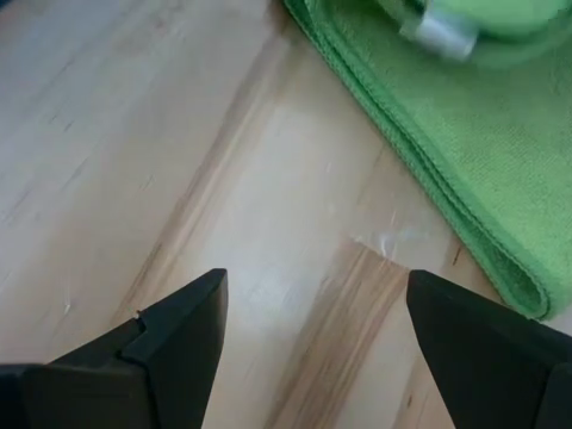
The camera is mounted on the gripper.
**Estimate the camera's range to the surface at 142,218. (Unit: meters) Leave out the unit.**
0.125

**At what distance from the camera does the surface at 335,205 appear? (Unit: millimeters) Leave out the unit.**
144

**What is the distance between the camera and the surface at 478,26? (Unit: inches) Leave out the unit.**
5.4

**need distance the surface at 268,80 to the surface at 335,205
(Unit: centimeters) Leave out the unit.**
5.5

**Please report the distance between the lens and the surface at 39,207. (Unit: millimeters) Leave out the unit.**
117

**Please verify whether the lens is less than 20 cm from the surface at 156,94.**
yes

